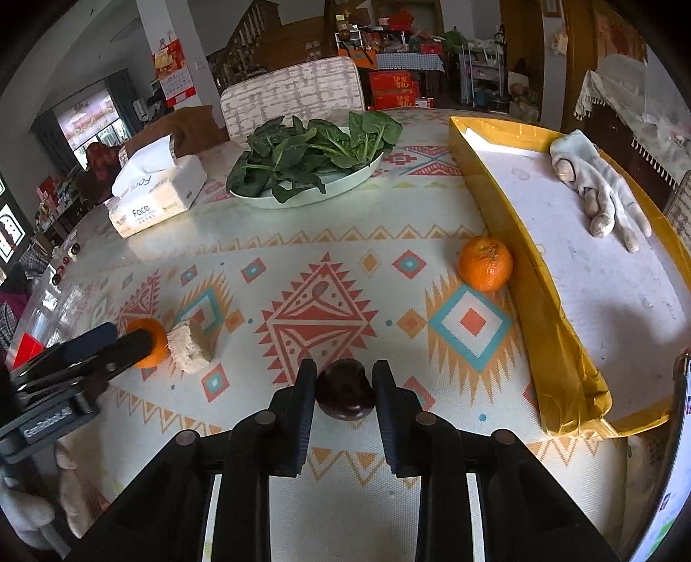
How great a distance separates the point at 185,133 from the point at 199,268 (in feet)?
2.393

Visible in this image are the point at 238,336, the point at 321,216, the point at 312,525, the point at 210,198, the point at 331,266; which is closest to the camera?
the point at 312,525

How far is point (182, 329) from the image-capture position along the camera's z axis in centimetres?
13.2

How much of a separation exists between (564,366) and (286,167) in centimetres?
22.2

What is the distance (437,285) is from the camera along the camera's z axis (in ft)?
0.506

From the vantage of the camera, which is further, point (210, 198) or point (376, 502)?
point (210, 198)

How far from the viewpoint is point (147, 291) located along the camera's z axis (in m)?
0.210

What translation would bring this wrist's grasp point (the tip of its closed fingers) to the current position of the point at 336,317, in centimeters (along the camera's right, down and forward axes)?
(-0.4, -2.5, 2.5)

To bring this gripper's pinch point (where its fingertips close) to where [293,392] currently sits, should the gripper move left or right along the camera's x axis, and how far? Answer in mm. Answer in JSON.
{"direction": "left", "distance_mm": 19}

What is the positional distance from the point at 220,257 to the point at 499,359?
0.221 metres

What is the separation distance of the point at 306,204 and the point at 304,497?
0.725 ft

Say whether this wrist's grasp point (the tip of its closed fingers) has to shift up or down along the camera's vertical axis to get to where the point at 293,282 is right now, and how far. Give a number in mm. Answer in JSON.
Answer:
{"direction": "up", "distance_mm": 47}

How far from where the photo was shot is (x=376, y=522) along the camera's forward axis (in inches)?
3.39

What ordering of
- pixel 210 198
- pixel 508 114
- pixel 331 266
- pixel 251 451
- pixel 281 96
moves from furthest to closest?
pixel 508 114, pixel 281 96, pixel 210 198, pixel 331 266, pixel 251 451

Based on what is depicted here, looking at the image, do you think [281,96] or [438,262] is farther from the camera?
[281,96]

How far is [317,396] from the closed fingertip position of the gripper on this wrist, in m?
0.022

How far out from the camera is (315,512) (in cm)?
9.3

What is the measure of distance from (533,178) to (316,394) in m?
0.286

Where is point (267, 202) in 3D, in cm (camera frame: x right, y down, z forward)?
(-6.6, -8.7, 22.1)

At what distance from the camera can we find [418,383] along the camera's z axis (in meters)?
0.123

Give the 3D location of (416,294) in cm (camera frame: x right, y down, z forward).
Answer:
(4.5, -0.3, 15.4)

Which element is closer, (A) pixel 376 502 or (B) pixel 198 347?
(A) pixel 376 502

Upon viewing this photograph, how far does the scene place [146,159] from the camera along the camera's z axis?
0.244 m

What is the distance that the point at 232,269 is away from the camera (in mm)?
199

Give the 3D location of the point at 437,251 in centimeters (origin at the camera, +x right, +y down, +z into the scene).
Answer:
(6.5, -3.2, 17.1)

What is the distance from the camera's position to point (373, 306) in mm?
154

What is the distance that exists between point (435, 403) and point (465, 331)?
0.144ft
